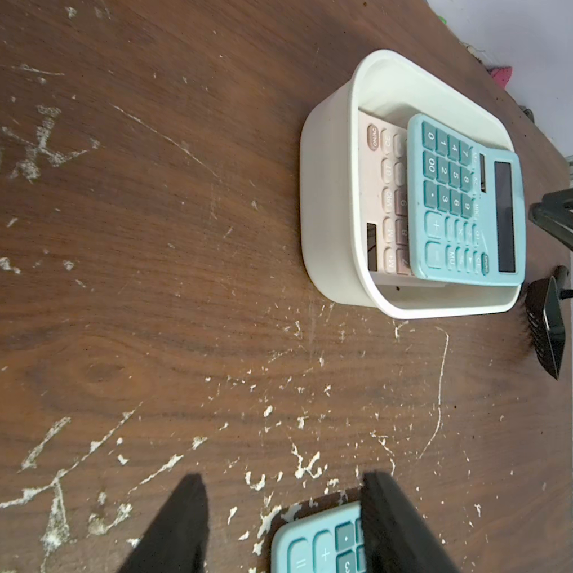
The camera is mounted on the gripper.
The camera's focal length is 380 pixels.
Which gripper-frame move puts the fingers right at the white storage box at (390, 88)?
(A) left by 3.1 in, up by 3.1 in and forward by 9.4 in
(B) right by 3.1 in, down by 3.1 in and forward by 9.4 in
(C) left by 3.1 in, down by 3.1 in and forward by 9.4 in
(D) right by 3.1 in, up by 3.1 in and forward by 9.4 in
(D)
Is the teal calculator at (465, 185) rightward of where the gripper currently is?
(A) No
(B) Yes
(B)
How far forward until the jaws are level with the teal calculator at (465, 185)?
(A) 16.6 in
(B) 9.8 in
(B)
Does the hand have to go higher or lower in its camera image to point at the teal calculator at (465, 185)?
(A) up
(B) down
(A)
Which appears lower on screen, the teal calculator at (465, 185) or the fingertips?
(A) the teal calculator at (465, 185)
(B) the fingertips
(B)
